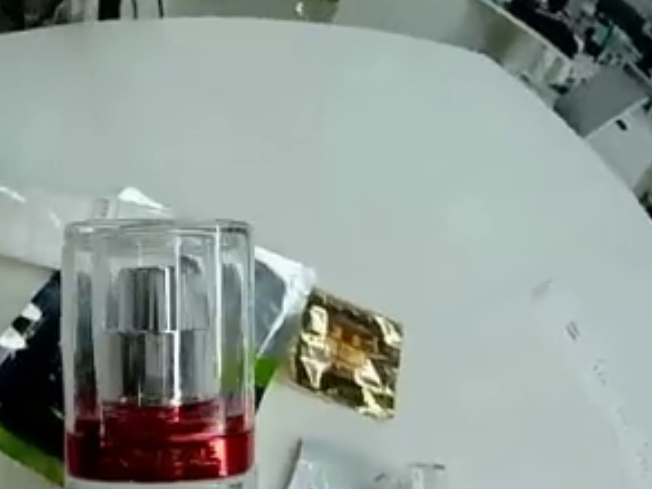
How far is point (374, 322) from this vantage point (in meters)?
0.261

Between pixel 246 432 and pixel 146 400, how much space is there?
22 millimetres

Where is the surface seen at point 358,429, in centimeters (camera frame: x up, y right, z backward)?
(-8.5, 1.9, -21.2)

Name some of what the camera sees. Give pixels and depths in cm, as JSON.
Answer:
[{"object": "gold sachet", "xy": [347, 349], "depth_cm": 23.9}, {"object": "white table", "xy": [532, 184], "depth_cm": 50.9}]

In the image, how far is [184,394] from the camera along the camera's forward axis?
3.15 inches

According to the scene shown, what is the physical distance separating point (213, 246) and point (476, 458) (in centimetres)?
20.8

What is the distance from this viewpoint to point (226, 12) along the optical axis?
2611 millimetres

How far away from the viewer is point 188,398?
8.0 cm

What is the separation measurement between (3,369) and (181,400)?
13.4 centimetres

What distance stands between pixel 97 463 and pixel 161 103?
318 millimetres

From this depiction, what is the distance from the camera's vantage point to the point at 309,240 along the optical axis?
0.288 m

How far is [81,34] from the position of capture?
39.5 cm

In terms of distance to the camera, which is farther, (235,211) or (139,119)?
(139,119)

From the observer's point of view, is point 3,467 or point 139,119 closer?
point 3,467

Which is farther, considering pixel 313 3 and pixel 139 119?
pixel 313 3

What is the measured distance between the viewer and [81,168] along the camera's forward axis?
261 millimetres

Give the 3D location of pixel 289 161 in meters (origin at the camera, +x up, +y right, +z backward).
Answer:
(0.059, -0.025, -0.340)

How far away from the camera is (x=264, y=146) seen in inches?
13.50
